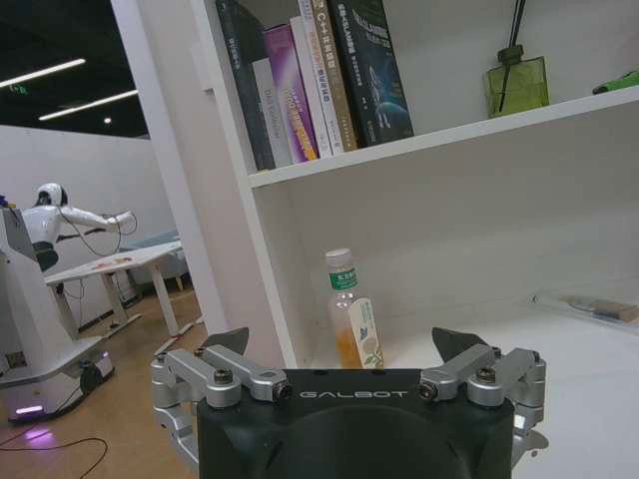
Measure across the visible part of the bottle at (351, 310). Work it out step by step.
Real size ≈ 6.5 cm
Edge pixels: (329, 315), (371, 306)
Size in the image = √((371 − 329)² + (315 − 306)²) = 43 px
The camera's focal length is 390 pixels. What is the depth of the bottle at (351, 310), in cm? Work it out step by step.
Depth = focal length × real size ÷ size in the image = 390 × 6.5 ÷ 43 = 59.0 cm
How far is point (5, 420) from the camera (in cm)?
244.7
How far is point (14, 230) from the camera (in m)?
2.270
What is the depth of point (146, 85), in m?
0.770
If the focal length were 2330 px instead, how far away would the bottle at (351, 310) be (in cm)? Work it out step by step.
Depth = focal length × real size ÷ size in the image = 2330 × 6.5 ÷ 43 = 352.2 cm
